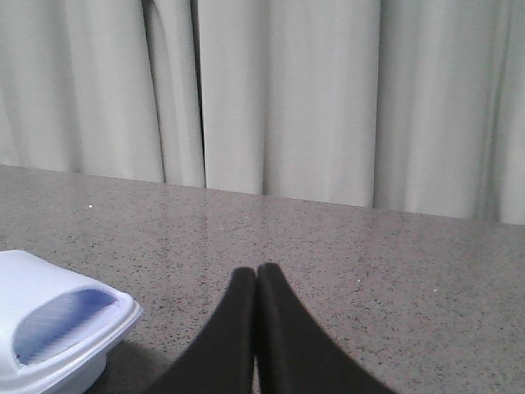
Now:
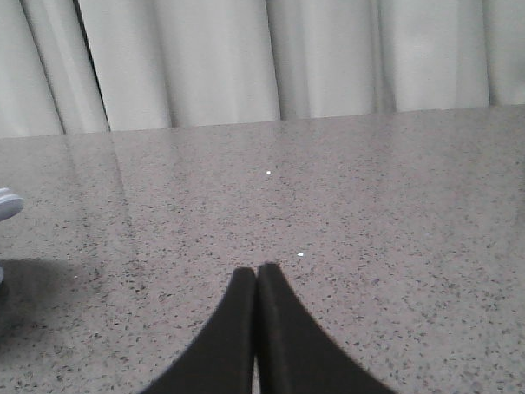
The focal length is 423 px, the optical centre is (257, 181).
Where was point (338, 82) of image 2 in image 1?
[440, 183]
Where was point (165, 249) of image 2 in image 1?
hidden
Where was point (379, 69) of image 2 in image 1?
[486, 176]
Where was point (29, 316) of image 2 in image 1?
out of view
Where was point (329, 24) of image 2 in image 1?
[440, 126]
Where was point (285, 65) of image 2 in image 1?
[385, 155]
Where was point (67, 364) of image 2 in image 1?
out of view
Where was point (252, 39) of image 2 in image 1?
[358, 128]
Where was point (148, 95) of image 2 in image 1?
[247, 162]
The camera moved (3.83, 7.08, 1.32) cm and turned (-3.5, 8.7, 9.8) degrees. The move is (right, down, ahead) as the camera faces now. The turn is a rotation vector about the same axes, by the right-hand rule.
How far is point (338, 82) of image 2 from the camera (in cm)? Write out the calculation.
In image 1: (440, 183)
Lens distortion: small
Without the rotation = (440, 183) rotated by (3.5, -8.7, -9.8) degrees = (364, 133)
Shift in y = 133 − 82 = 51 px
Pixels from centre = 133 − 181 = -48 px
Depth = (focal length × move down − pixels from centre × move ahead) ÷ shift = (423 × 7.08 − (-48) × 1.32) ÷ 51 = (2994.84 − (-63.36)) ÷ 51 = 3058.2 ÷ 51 = 60.0 cm
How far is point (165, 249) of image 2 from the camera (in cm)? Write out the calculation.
In image 1: hidden, so can't triangulate
Depth by eye ≈ 31.8 cm
